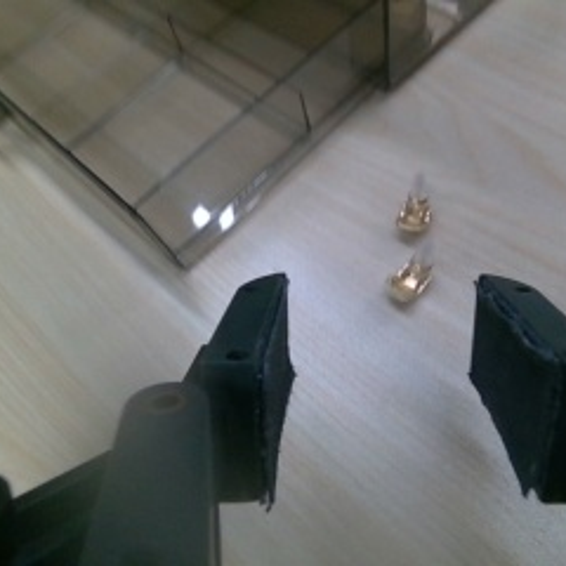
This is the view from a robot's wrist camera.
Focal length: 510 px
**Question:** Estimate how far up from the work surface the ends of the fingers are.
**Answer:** I'd estimate 1.3 in.

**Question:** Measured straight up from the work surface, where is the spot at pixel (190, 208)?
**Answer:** Its height is 0.0 in.

